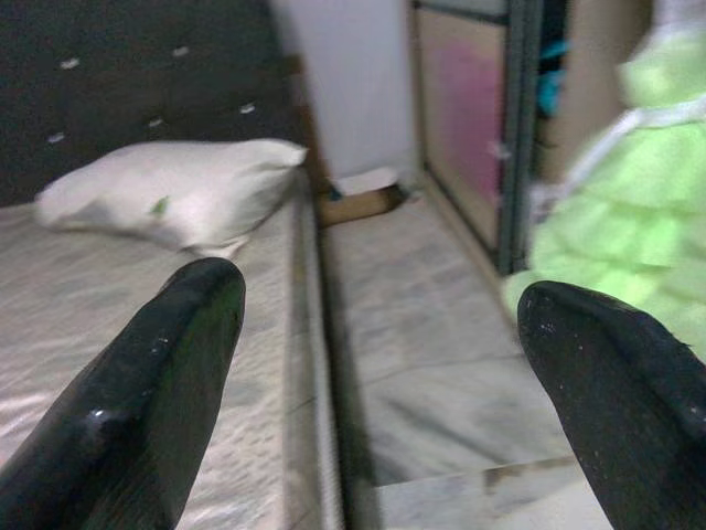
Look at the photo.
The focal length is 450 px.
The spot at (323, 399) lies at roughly 0.66 meters from the camera.
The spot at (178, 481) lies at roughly 0.07 meters from the camera.
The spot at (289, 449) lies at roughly 0.53 meters from the camera.
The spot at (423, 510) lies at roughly 0.83 meters from the camera.
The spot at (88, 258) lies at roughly 0.97 meters from the camera.
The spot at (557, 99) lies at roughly 1.00 meters from the camera.
